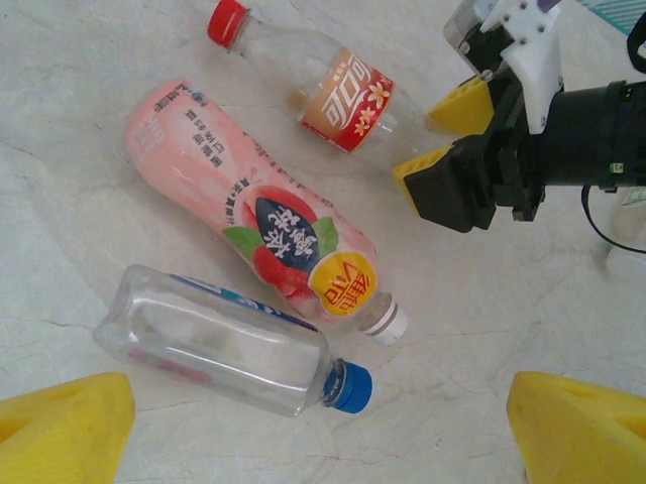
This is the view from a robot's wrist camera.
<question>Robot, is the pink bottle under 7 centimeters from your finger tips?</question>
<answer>no</answer>
